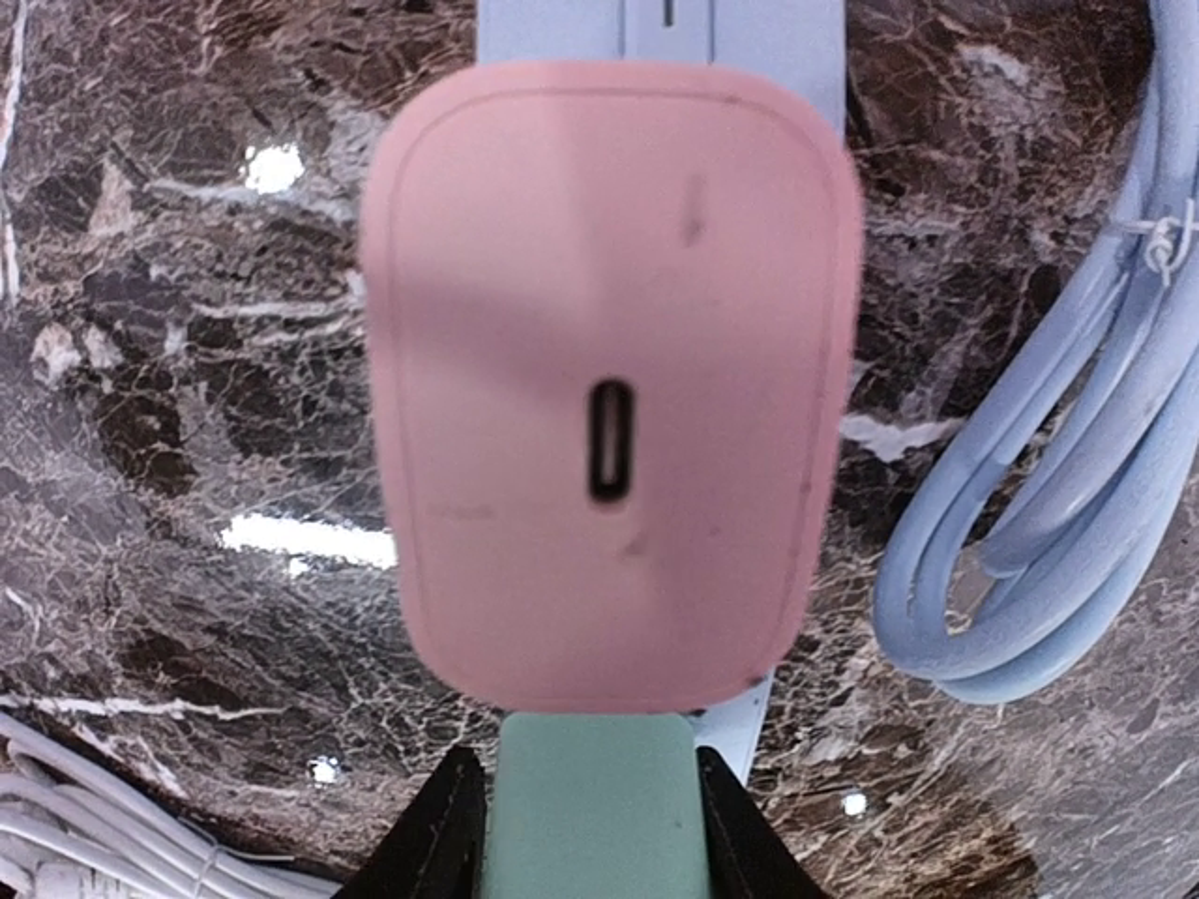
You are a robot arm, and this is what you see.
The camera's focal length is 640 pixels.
Suppose one were moved onto the camera's line of sight to the other, both keeping their distances. Which of the light blue power strip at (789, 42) or the pink charger would be blocked?
A) the light blue power strip
B) the pink charger
Answer:
A)
For a time-of-flight sensor at the lens, would the pink charger or the light blue power strip return its echo earlier? Choose the pink charger or the light blue power strip.
A) the pink charger
B) the light blue power strip
Answer:
A)
Measured horizontally, which side edge of the photo is a shorter distance from the light blue power strip: right or left?
A) left
B) right
Answer:
B)
